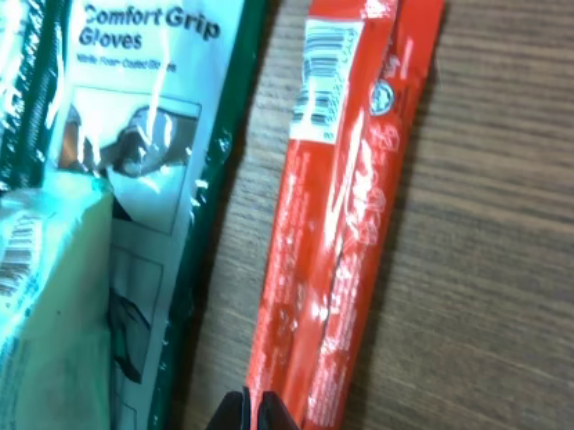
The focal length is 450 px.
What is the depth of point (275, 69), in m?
0.130
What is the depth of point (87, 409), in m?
0.132
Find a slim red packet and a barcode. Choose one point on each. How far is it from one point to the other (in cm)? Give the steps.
Slim red packet: pixel (369, 43), depth ≈ 11.1 cm
Barcode: pixel (22, 250), depth ≈ 11.7 cm
Offset across the image ≈ 10.3 cm
Depth offset = 11.7 - 11.1 = 0.6 cm
Straight-line distance = √(offset across the image² + depth offset²) = √(10.3² + 0.6²) = 10.3 cm
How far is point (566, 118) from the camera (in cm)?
10.0
